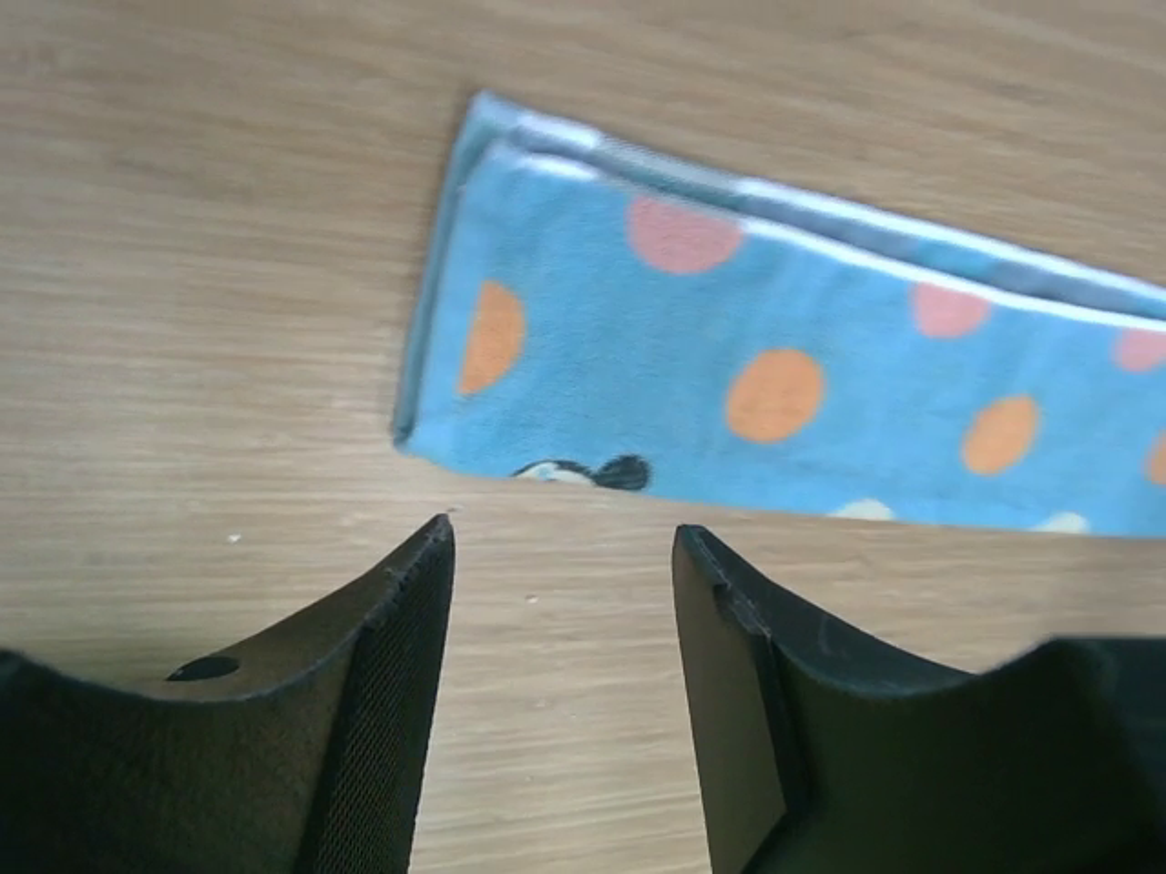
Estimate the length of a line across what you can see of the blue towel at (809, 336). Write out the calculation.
Real size ≈ 13.2 cm
Opposite edges: (769, 508), (841, 201)
Apparent size = sqrt((841 - 769)^2 + (508 - 201)^2) = 315 px
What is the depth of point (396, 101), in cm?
22.7
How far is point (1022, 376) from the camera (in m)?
0.339
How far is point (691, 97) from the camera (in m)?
0.253
